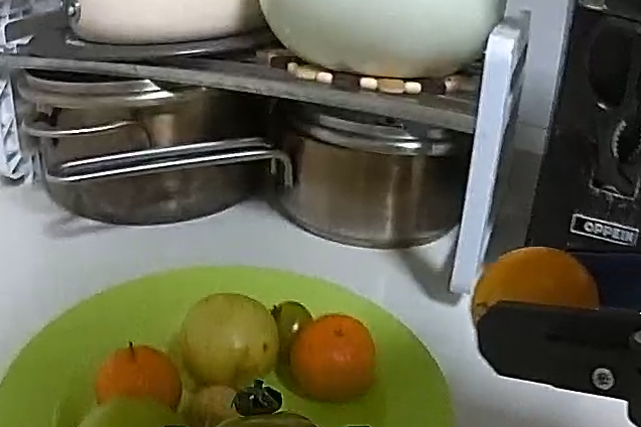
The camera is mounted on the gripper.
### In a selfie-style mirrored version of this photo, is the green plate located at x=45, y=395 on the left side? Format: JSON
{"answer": "no"}

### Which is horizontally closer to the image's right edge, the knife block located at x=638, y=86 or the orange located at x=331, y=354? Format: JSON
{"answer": "the knife block"}

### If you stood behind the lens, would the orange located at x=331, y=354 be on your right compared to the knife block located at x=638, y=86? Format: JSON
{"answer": "no"}

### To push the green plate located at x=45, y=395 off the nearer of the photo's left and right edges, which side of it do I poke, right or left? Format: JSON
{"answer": "right"}

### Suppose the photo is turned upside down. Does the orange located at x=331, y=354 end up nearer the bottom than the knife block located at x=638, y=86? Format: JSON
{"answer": "no"}

